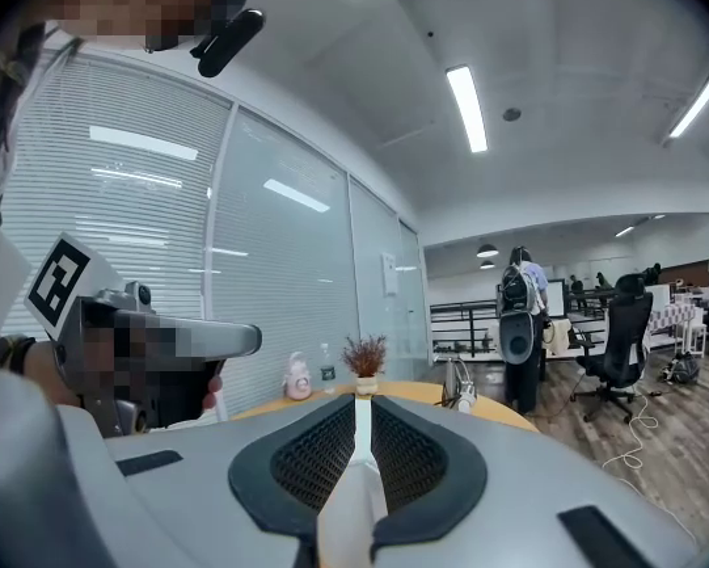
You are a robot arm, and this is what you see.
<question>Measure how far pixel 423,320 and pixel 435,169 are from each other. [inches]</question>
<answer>About 107.1 in apart.</answer>
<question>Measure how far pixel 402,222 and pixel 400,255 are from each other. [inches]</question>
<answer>About 22.9 in apart.</answer>
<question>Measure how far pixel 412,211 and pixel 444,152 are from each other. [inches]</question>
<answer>About 46.2 in apart.</answer>
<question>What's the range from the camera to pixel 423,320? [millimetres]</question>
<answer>Roughly 3057 mm.</answer>
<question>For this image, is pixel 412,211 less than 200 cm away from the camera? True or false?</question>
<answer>false</answer>
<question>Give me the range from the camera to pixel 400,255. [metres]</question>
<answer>Looks like 2.537 m.</answer>
